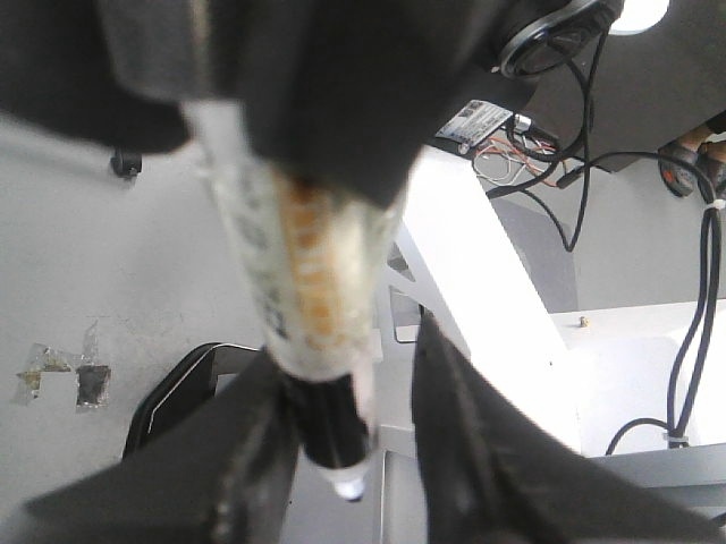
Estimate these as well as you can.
Query: Looking at this photo, is the marker or point 553,22 farther from where the picture was taken? Reply in plain English.
Result: It's point 553,22.
Query: Camera distance of point 51,115? Round it. Reply in plain English.
Result: 5 centimeters.
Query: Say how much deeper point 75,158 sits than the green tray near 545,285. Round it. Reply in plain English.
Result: This image doesn't seem to have a green tray in it.
